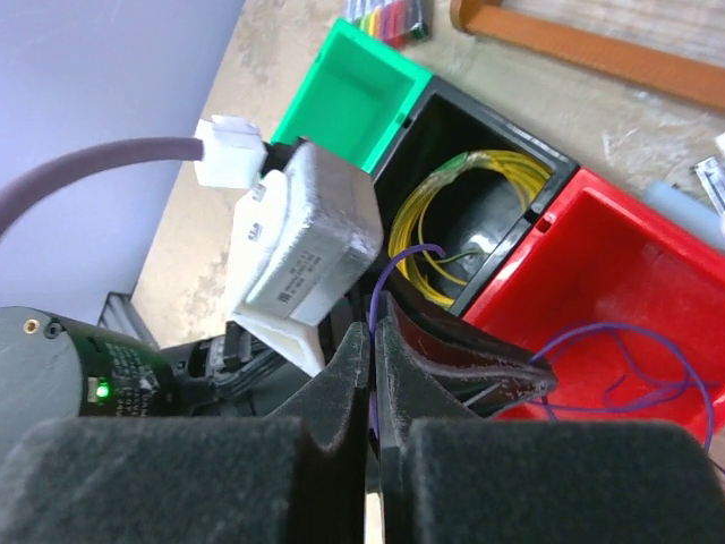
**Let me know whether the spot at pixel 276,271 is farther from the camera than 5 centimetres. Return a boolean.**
true

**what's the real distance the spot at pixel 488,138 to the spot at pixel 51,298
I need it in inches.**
approximately 26.6 inches

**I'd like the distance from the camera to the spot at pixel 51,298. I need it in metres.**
approximately 0.725 metres

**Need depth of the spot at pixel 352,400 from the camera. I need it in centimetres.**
approximately 8.6 centimetres

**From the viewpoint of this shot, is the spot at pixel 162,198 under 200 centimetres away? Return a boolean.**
true

